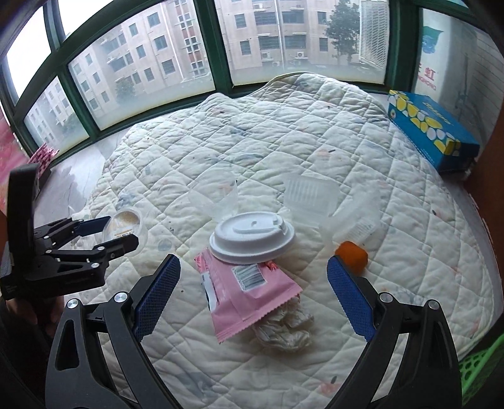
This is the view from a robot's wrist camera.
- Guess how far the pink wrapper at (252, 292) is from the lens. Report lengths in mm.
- ~143 mm
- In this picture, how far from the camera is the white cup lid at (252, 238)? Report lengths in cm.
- ~17.2 cm
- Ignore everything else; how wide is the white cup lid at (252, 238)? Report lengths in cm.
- ~8.8 cm
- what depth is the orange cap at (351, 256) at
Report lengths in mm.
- ~182 mm
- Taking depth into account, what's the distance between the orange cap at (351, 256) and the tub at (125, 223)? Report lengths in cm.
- ~26.4 cm
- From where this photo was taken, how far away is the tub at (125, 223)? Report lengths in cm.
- ~20.2 cm
